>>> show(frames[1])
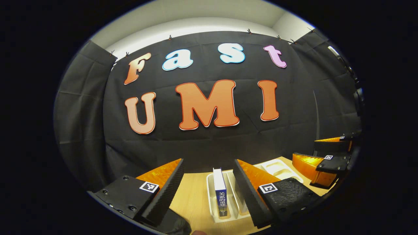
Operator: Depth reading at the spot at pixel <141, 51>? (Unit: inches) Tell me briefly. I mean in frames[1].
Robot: It's 23.7 inches away.
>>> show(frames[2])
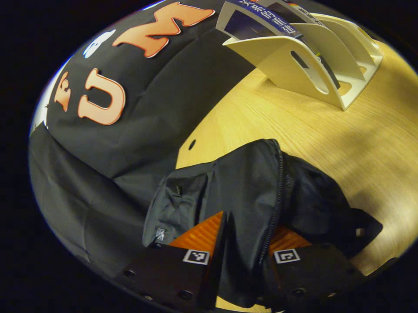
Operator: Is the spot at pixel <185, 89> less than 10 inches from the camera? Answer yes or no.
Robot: No.
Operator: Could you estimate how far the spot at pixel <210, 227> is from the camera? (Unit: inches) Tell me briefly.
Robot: Looks like 4.1 inches.
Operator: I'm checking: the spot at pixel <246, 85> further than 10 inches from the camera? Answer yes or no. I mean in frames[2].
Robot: Yes.
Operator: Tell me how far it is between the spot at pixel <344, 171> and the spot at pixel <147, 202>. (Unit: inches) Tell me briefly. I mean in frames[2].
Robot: Approximately 46.0 inches.
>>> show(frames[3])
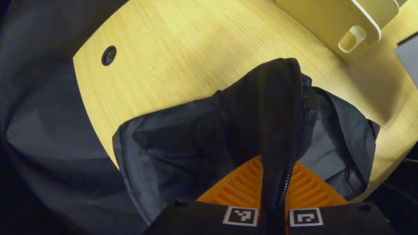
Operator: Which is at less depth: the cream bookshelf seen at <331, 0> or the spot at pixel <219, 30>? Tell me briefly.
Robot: Going with the cream bookshelf seen at <331, 0>.
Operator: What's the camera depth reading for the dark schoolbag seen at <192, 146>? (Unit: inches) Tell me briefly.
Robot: I'd estimate 12.4 inches.
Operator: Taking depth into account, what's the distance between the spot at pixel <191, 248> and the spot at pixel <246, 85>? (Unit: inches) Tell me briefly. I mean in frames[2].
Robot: Straight line: 23.8 inches.
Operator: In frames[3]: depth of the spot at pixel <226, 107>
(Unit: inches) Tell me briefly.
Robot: The spot at pixel <226, 107> sits about 11.8 inches away.
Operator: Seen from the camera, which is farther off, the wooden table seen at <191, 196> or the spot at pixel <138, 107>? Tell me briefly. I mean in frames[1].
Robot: That's the spot at pixel <138, 107>.
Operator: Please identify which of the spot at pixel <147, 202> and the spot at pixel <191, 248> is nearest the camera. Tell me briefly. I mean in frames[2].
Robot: Should be the spot at pixel <191, 248>.
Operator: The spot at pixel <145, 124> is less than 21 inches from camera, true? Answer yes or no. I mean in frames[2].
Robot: No.
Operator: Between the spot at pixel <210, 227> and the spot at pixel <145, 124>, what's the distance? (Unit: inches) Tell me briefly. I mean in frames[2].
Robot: About 27.8 inches apart.
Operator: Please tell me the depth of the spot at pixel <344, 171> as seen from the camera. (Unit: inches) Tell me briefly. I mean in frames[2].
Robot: About 4.2 inches.
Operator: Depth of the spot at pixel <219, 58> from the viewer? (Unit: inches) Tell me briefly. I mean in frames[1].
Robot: Roughly 22.7 inches.
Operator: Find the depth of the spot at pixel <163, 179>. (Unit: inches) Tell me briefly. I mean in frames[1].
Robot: That's 3.1 inches.
